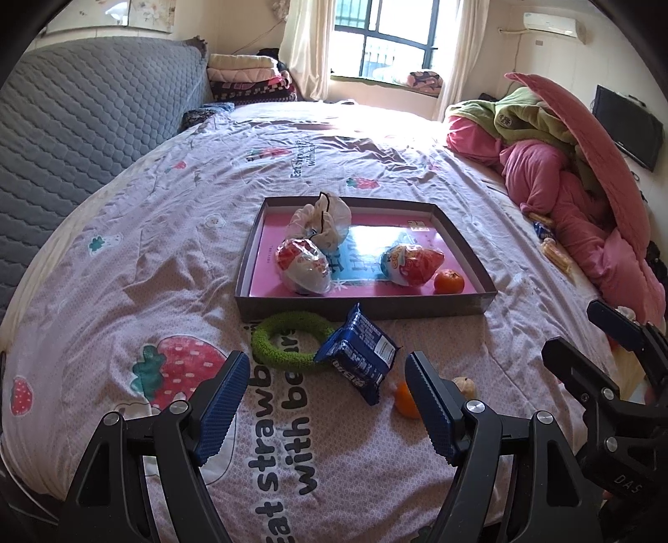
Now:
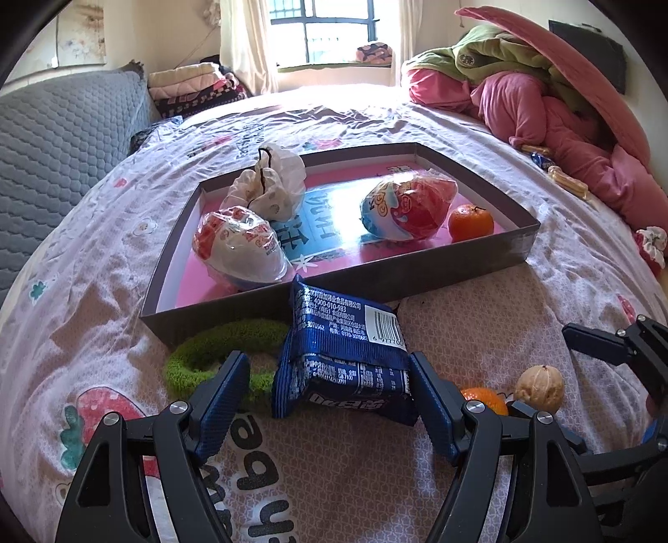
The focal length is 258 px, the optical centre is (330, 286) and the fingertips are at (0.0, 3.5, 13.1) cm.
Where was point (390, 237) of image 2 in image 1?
[395, 281]
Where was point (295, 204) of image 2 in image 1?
[340, 242]
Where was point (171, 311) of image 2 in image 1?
[257, 297]
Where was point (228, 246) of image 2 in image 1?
[302, 268]
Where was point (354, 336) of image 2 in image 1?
[368, 345]
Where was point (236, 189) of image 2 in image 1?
[299, 218]
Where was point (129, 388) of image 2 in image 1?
[213, 339]
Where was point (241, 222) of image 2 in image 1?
[310, 253]
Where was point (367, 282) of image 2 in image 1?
[376, 307]
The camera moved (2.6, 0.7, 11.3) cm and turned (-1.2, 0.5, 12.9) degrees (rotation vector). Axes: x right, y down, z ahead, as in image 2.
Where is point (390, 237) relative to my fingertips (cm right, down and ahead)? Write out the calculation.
In image 1: (395, 281)
Lens distortion: small
Without the rotation = (395, 281) rotated by (1.2, -0.5, -12.9) degrees = (389, 262)
Shift in y = 262 - 237 = 25 px
Pixels from centre = 262 - 286 = -24 px
Depth = (focal length * move down - pixels from centre * move ahead) / shift = (258 * 0.7 - (-24) * 11.3) / 25 = (180.6 - (-271.2)) / 25 = 451.8 / 25 = 18.1 cm
Right of the camera ≈ 4.4 cm
Down from the camera ≈ -3.5 cm
Offset = (right, down, depth) - fingertips = (4.4, -3.5, 18.1) - (0.0, 3.5, 13.1) = (4.4, -7.0, 5.0) cm
Between the fingers? no
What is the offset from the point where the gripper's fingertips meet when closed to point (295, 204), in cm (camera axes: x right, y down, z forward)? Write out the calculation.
In image 1: (340, 242)
Lens distortion: small
Without the rotation = (340, 242) rotated by (1.2, -0.5, -12.9) degrees = (327, 236)
Shift in x = 327 - 295 = 32 px
Pixels from centre = 327 - 330 = -3 px
Depth = (focal length * move right - pixels from centre * move ahead) / shift = (258 * 2.6 - (-3) * 11.3) / 32 = (670.8 - (-33.9)) / 32 = 704.7 / 32 = 22.0 cm
Right of the camera ≈ -3.0 cm
Down from the camera ≈ -7.2 cm
Offset = (right, down, depth) - fingertips = (-3.0, -7.2, 22.0) - (0.0, 3.5, 13.1) = (-3.0, -10.7, 8.9) cm
Between the fingers? no
